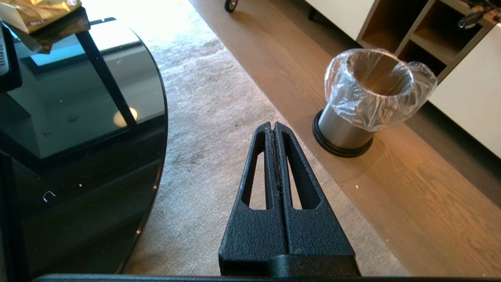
The trash bin has a depth from the camera of 83.1 cm.
The width of the trash bin is 25.8 cm.
Measured end to end, the trash bin is approximately 37.0 cm.
